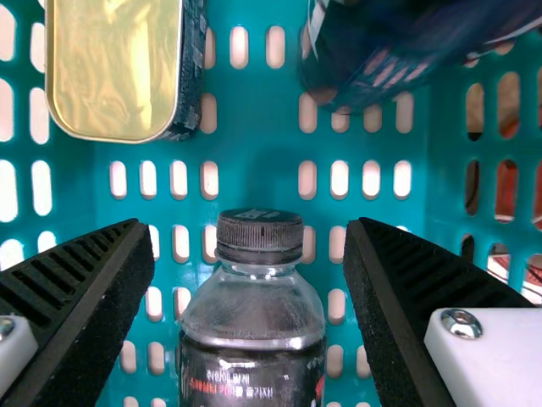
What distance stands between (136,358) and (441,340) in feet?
0.650

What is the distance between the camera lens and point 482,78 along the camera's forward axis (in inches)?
5.68

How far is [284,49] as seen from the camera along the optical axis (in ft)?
0.597

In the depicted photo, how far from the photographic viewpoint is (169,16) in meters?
0.134

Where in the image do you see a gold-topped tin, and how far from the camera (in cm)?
(114, 69), 13.7 cm

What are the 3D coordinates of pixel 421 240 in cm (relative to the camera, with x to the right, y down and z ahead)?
(4.8, 1.3, 10.4)

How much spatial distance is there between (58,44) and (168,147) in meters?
0.070

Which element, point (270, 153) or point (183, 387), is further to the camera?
point (270, 153)

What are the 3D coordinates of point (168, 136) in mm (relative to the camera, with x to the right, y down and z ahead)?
(-48, -29, 153)

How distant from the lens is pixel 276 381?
125 millimetres

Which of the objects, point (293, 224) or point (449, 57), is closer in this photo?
point (449, 57)

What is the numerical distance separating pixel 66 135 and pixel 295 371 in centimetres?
16.0

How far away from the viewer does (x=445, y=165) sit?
171mm

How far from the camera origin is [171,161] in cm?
19.0

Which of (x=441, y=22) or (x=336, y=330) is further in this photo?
(x=336, y=330)

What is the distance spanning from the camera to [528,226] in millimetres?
123

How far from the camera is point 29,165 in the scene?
0.152m

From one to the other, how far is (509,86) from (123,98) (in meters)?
0.158
